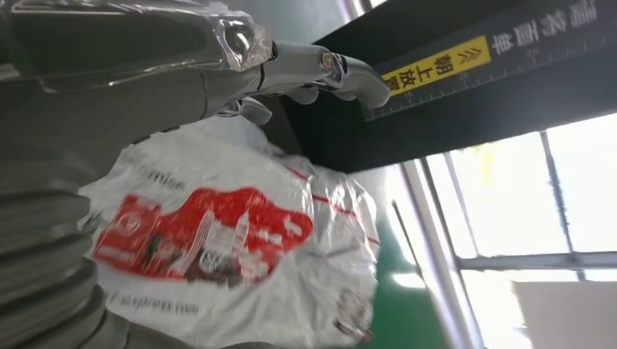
1. Depth estimate for the point at (109, 276), please. Give it in centimetres. Answer in a sentence.
The depth of the point at (109, 276) is 14.8 centimetres.
2. what is distance of the point at (129, 163) to the camera
Give it in centimetres. Answer in a sentence.
In this image, the depth of the point at (129, 163) is roughly 15.1 centimetres.
